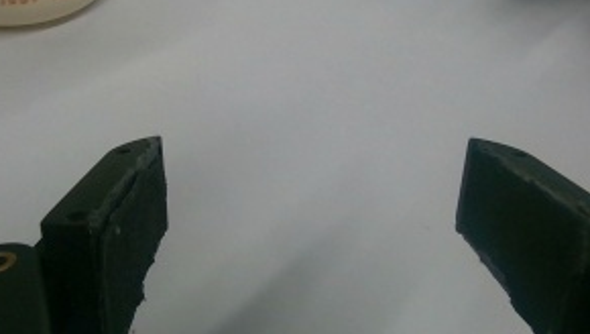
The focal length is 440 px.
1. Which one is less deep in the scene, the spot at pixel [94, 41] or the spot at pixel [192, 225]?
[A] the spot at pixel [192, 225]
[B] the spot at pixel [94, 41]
A
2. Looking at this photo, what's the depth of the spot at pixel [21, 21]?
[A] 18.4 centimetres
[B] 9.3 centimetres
A
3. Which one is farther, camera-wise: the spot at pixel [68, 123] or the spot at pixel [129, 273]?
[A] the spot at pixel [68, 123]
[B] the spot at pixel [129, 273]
A
